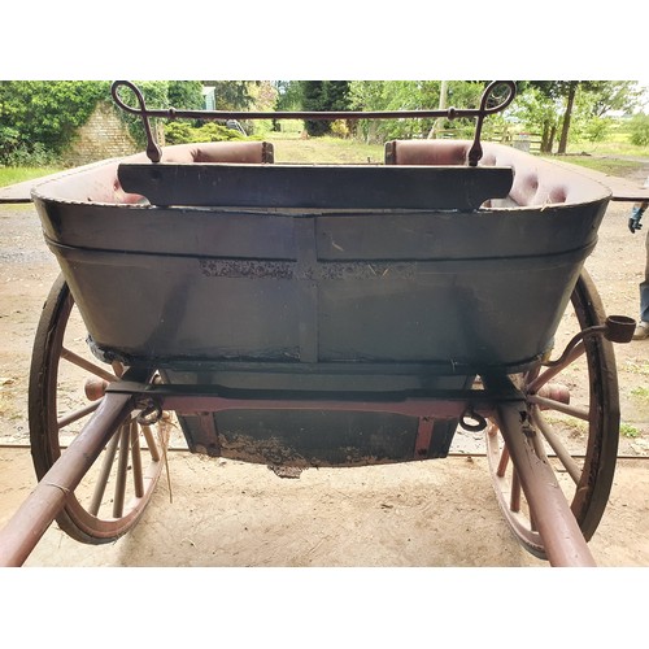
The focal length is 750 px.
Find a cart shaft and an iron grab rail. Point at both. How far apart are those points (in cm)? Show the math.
Cart shaft: pixel (543, 489), depth ≈ 144.3 cm
Iron grab rail: pixel (321, 116), depth ≈ 160.4 cm
Gap in the image plane ≈ 87.0 cm
Depth gap = 160.4 − 144.3 = 16.1 cm
Distance = √(gap in the image plane² + depth gap²) = √(87.0² + 16.1²) = 88.5 cm
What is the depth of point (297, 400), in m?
1.596
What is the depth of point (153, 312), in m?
1.547
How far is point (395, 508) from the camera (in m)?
2.384
